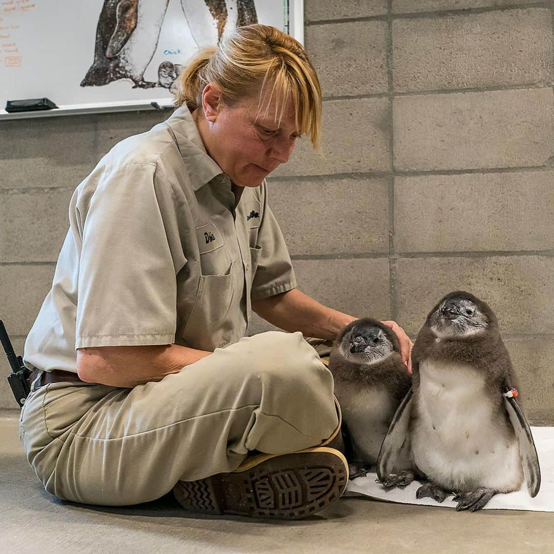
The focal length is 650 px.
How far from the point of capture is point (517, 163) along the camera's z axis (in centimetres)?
222

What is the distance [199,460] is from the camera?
4.28 feet

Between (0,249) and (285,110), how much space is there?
1.58 meters

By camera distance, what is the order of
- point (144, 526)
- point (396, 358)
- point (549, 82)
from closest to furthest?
point (144, 526) < point (396, 358) < point (549, 82)

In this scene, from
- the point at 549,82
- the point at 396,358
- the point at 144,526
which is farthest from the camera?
the point at 549,82

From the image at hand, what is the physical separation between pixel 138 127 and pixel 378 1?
3.20 ft

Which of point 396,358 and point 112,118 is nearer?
point 396,358

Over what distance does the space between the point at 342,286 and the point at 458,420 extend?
91 centimetres

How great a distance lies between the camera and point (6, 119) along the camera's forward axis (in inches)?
98.8

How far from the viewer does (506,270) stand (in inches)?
87.4

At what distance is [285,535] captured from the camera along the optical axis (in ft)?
4.09

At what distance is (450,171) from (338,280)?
0.54m

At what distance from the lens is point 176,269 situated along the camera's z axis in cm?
141

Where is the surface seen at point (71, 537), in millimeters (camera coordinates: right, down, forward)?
(-388, 490, 1229)

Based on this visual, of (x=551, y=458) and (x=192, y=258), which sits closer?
(x=192, y=258)

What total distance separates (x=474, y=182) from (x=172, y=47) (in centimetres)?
118

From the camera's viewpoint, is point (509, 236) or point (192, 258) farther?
point (509, 236)

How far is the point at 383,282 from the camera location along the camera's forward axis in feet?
7.52

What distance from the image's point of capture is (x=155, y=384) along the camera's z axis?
4.32 ft

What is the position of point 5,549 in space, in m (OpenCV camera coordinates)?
(-0.49, 0.49, 1.18)

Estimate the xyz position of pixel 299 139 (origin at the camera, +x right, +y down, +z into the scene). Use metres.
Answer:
(0.08, -0.50, 2.37)

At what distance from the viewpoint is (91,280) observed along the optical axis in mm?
1281

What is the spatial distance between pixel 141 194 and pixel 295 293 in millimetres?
785
